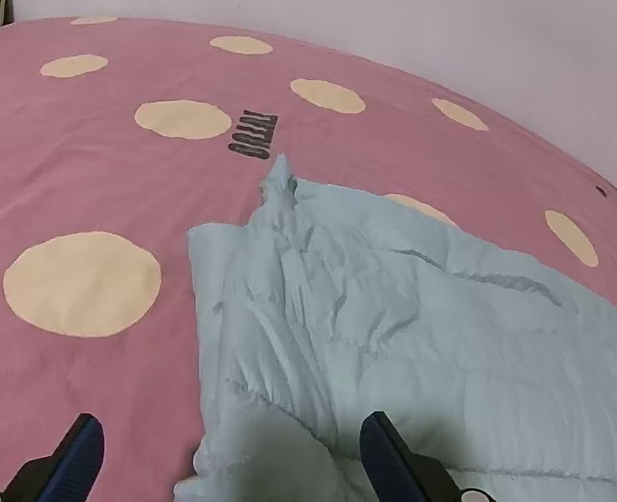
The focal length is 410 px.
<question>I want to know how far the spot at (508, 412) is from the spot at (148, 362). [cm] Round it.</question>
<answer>19 cm</answer>
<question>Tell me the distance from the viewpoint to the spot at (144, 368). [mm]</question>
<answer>199 mm</answer>
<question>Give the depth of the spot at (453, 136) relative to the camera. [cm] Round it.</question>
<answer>58 cm</answer>
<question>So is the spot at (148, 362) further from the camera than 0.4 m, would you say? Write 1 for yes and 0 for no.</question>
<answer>0</answer>
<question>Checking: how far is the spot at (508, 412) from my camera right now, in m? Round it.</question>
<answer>0.18 m</answer>
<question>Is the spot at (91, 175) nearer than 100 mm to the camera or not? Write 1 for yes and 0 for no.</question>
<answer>0</answer>
